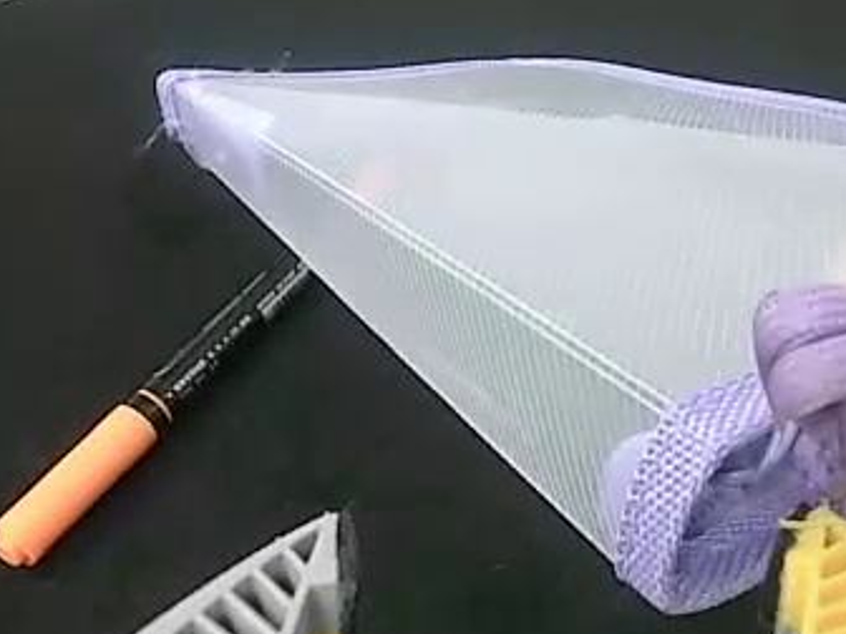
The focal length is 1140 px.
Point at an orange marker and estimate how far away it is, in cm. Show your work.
Position in the image: (129, 431)
Opposite edges: (0, 558), (288, 270)
Apparent span = sqrt((288 - 0)**2 + (558 - 270)**2) = 407 px
True span ~ 10.2 cm
Depth = focal length * true span / apparent span = 1140 * 10.2 / 407 = 28.6 cm
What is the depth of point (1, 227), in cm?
33.4
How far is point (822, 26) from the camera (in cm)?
37.0
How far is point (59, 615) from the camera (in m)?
0.240
